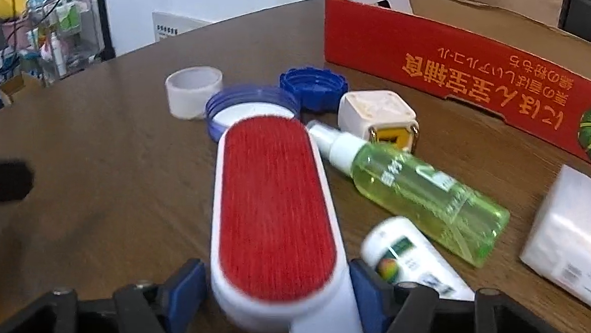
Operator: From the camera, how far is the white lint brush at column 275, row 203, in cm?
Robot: 14.8 centimetres
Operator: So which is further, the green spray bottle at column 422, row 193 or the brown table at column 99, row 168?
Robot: The brown table
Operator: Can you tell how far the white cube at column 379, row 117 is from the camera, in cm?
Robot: 21.9 centimetres
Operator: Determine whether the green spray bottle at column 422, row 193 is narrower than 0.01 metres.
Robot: No
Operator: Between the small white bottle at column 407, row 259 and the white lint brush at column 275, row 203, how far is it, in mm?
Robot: 57 millimetres
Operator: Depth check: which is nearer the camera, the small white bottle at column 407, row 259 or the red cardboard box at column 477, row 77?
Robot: The small white bottle
